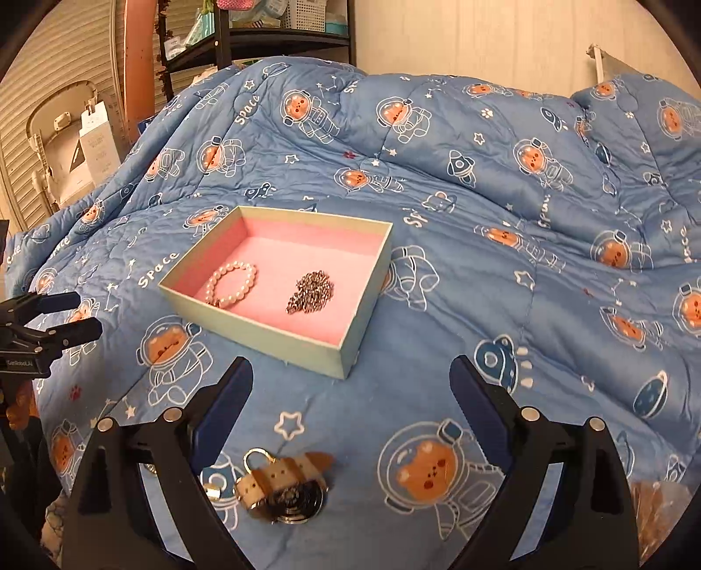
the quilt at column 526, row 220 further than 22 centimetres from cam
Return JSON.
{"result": true}
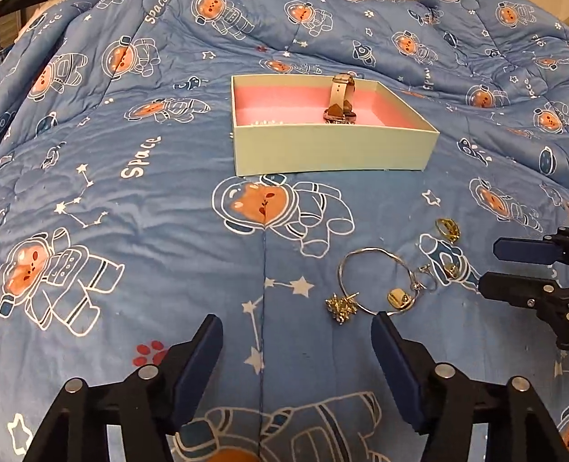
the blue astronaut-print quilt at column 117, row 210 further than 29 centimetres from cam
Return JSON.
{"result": false}
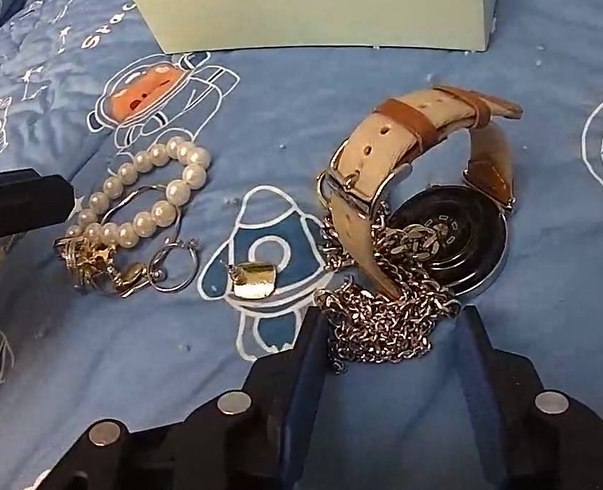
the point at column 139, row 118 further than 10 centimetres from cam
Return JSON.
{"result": true}
